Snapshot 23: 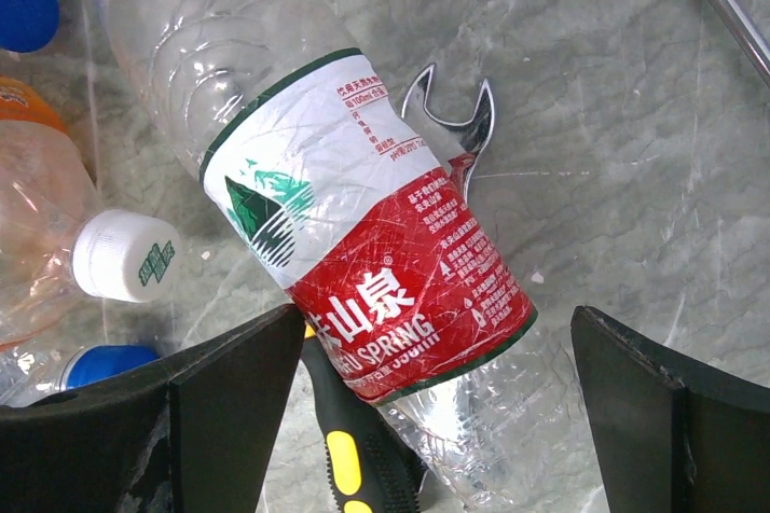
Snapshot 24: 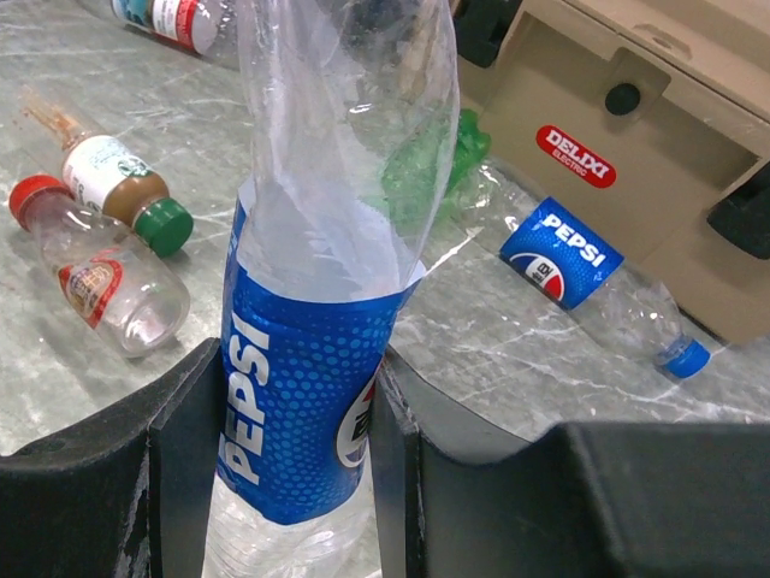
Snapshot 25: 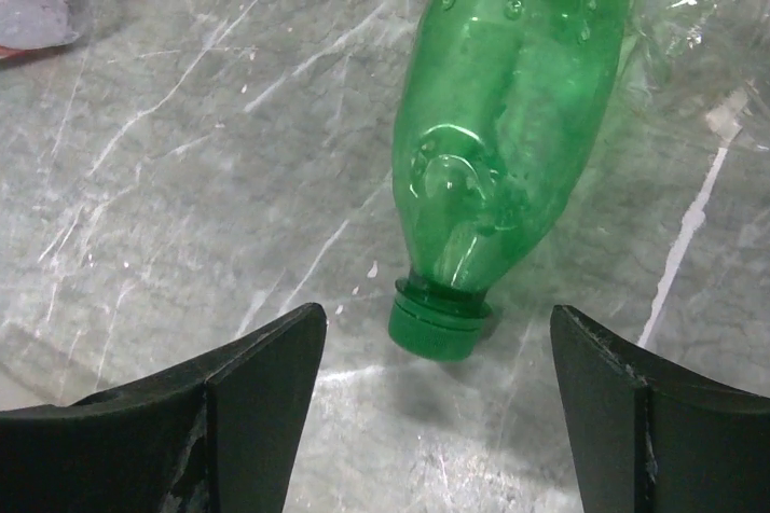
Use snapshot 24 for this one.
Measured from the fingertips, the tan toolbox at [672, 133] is 39.2 cm away.
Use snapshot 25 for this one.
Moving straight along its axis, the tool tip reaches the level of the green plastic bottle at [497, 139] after 2.0 cm.
